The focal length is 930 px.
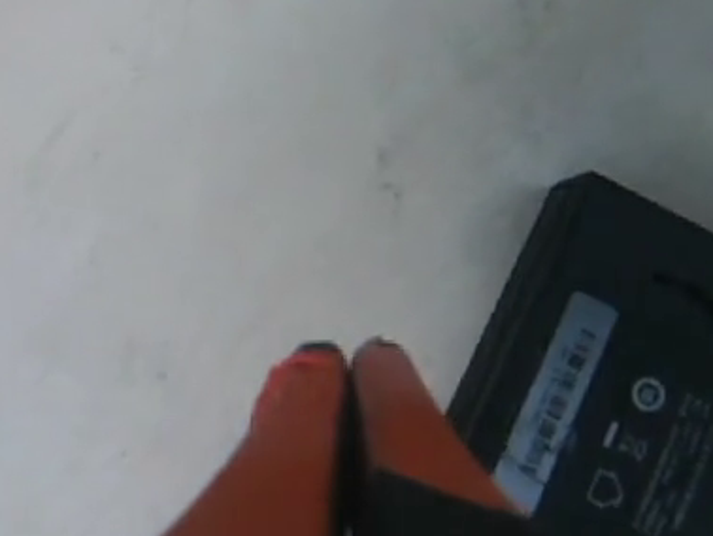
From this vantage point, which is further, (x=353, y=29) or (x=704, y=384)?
(x=353, y=29)

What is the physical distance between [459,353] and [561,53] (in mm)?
66

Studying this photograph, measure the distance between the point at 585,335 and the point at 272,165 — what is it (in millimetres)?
68

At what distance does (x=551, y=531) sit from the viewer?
0.17 meters

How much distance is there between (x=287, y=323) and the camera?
186mm

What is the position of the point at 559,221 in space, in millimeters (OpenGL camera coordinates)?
(38, 9, -175)

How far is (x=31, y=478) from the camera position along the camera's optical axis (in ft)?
0.60

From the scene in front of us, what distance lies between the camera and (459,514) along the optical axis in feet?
0.27

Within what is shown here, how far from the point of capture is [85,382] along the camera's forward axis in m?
0.18

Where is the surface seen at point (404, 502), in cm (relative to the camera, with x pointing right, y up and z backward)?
(0.4, -2.0, -8.3)

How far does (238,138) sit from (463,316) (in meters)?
0.06

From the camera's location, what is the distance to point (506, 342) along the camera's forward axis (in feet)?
0.56

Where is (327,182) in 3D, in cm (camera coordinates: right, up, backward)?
(-0.6, 1.7, -18.7)

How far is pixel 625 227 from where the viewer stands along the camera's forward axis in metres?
0.17

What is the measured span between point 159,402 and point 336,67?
76 millimetres

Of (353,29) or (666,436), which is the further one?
(353,29)

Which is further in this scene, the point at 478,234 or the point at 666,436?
the point at 478,234

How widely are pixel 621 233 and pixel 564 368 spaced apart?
27mm

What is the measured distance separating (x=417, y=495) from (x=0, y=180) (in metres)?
0.13

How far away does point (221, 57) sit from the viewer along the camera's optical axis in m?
0.19

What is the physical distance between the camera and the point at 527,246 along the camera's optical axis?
18.7cm
